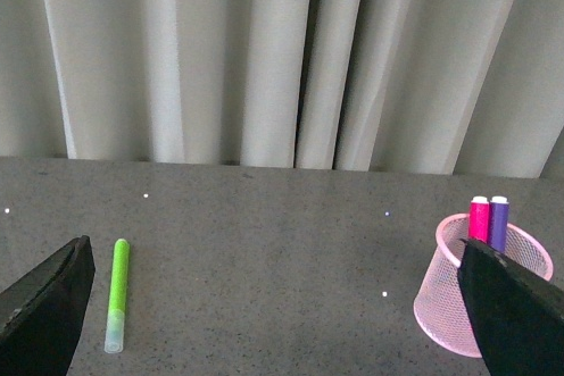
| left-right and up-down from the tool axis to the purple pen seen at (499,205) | right: 0.219m; down: 0.153m |
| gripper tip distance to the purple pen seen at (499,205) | 0.355m |
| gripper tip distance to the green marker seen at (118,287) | 0.372m |
